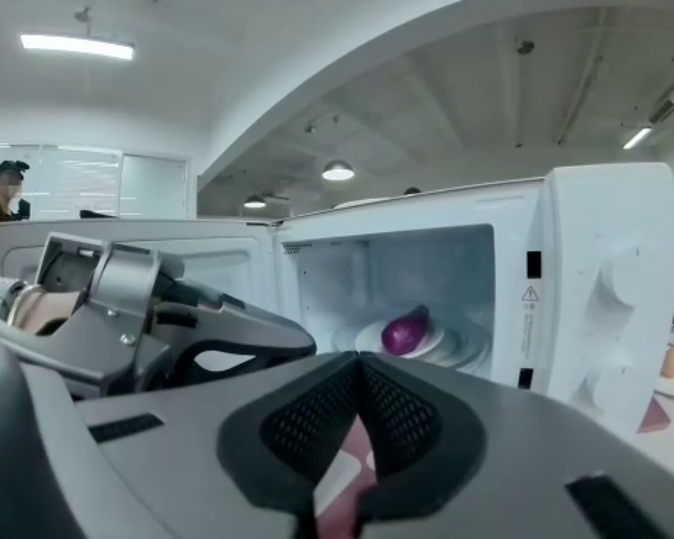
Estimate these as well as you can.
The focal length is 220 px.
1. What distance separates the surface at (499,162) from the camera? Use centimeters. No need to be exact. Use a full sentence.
In camera coordinates, the surface at (499,162) has a depth of 359 centimeters.
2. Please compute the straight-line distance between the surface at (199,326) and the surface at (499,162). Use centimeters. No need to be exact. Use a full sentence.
The surface at (199,326) and the surface at (499,162) sit about 541 centimeters from each other.
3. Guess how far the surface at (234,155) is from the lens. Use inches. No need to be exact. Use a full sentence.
From where the picture was taken, the surface at (234,155) is about 90 inches away.
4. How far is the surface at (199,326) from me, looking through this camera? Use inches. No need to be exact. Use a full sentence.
In this image, the depth of the surface at (199,326) is roughly 5 inches.
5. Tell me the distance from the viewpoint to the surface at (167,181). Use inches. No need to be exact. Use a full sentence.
The surface at (167,181) lies at roughly 100 inches from the camera.
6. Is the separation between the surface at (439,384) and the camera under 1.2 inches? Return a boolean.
false
